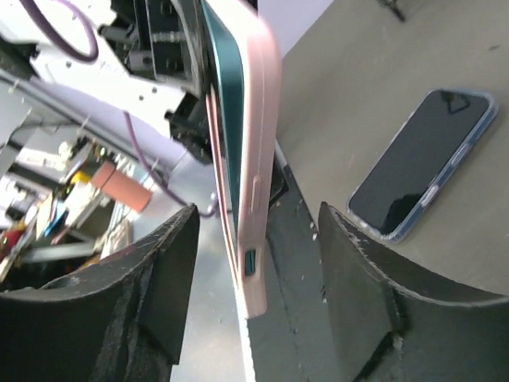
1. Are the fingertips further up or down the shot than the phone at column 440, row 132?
Down.
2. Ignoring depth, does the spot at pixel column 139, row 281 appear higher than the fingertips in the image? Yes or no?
No.
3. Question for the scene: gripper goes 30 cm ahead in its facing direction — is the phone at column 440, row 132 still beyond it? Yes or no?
No.
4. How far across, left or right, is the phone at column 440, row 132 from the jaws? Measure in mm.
right by 154
